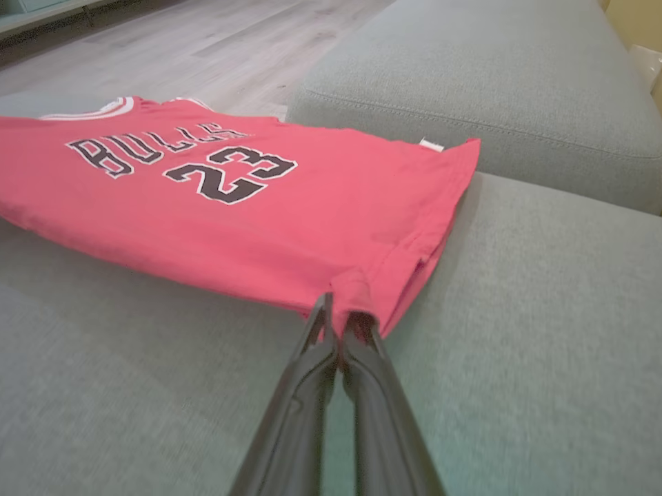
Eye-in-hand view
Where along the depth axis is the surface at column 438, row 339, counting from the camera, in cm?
17.1 cm.
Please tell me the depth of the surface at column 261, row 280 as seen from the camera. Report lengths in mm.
167 mm.
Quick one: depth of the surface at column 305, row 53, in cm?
165.2 cm.
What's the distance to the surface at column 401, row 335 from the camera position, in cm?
17.3 cm.
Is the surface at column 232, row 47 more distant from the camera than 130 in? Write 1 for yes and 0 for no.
0
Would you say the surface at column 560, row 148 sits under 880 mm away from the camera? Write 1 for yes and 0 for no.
1
